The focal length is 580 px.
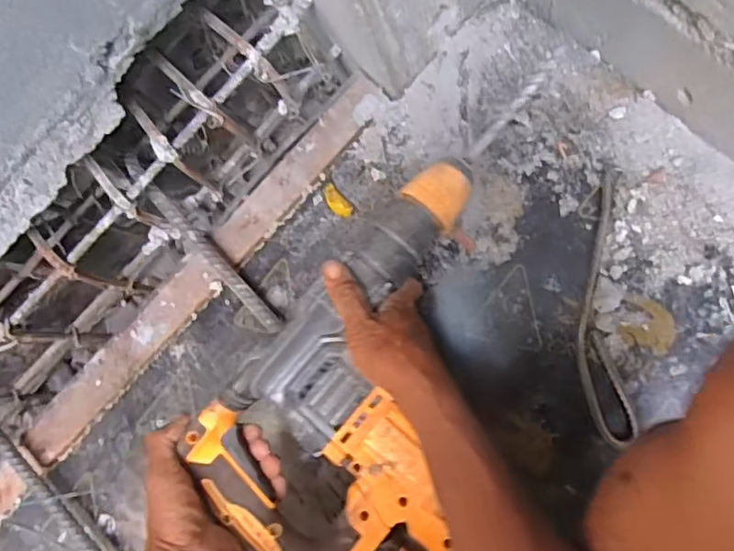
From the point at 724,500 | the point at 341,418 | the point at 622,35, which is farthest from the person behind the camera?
the point at 622,35

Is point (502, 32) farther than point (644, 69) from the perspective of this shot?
Yes

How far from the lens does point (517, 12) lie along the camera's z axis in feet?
2.085

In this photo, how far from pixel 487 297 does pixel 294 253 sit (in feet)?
0.724

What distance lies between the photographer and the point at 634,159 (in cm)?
59.8

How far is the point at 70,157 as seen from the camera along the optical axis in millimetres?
556

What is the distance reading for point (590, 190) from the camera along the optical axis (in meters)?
0.603

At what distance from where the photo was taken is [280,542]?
479 millimetres

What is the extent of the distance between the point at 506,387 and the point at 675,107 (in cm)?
33.1

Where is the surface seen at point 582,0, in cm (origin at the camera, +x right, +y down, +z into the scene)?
(21.0, -26.8, 56.6)

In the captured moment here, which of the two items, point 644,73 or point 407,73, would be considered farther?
point 407,73

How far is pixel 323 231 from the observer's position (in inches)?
25.90

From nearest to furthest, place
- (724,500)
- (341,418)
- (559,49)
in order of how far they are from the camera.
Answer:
(724,500), (341,418), (559,49)

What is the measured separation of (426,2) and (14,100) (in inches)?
14.85

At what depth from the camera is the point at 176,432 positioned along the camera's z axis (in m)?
0.484

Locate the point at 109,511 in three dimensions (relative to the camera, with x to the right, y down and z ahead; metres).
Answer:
(-0.303, 0.277, 0.684)

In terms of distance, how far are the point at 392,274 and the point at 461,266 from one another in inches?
5.88

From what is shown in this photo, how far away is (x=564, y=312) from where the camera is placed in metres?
0.601

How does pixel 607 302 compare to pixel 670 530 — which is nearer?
pixel 670 530

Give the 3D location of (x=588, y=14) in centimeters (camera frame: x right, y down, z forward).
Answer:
(22.0, -25.9, 57.7)

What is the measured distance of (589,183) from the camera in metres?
0.604

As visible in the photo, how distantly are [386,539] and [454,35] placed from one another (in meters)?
0.517

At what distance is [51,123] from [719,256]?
639 millimetres
